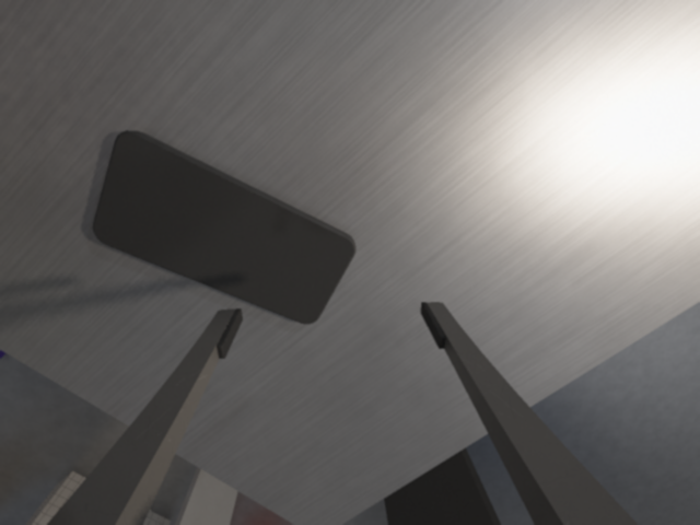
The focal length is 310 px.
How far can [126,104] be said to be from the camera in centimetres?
16.1

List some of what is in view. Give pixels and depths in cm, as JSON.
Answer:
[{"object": "phone", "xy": [218, 230], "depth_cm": 18.0}]

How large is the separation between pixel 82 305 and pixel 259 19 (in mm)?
203

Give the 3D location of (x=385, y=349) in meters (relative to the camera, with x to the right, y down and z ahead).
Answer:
(0.027, 0.065, 0.230)

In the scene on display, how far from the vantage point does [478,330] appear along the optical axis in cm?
23.1

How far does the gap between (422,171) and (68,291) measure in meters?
0.236

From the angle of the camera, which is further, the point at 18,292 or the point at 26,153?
the point at 18,292

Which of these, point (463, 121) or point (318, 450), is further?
point (318, 450)

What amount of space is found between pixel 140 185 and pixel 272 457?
235mm

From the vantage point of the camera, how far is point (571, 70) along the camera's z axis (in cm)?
17.1

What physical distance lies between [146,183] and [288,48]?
0.105 metres

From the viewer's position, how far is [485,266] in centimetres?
21.1

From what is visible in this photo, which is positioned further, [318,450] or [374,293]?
[318,450]

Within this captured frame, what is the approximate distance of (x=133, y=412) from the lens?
0.234 m

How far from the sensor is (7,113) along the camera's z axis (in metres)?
0.159

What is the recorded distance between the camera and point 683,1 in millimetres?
163

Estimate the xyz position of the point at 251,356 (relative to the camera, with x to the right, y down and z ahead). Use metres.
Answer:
(-0.072, 0.068, 0.223)

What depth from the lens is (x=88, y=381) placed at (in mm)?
221
